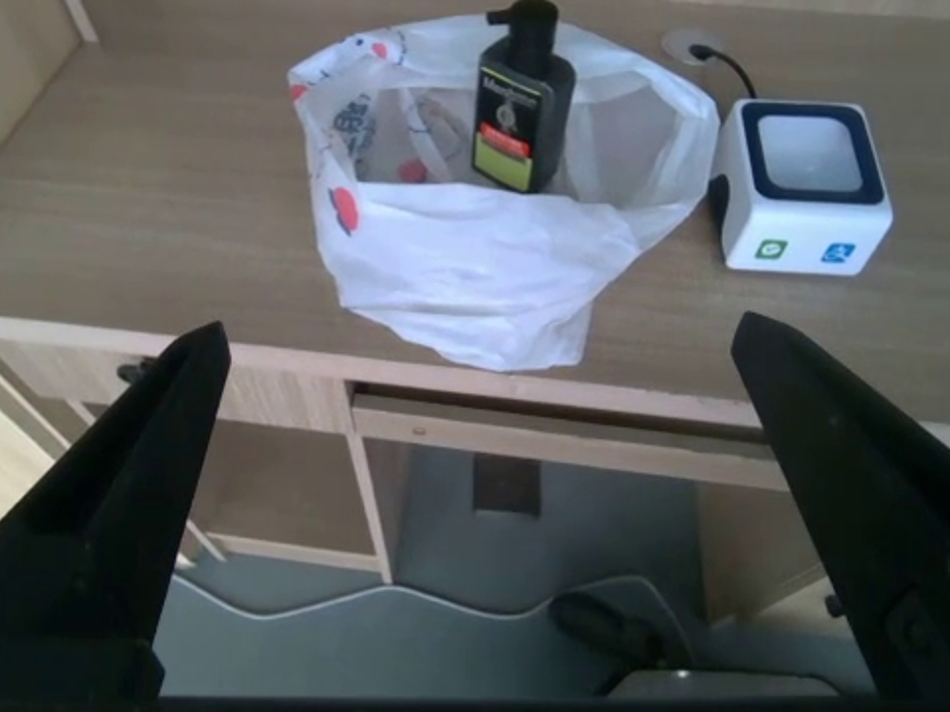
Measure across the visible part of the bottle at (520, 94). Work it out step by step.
Real size ≈ 6.2 cm
Endpoints: (478, 89), (568, 100)
Size in pixels = √((568 − 478)² + (100 − 89)²) = 91 px
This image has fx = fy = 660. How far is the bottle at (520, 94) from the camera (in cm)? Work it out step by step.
Depth = focal length × real size ÷ size in pixels = 660 × 6.2 ÷ 91 = 45.0 cm
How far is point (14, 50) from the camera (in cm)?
53.4
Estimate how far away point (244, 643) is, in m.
0.980
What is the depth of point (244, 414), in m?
0.543
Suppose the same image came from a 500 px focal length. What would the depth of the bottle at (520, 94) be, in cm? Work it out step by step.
Depth = focal length × real size ÷ size in pixels = 500 × 6.2 ÷ 91 = 34.1 cm
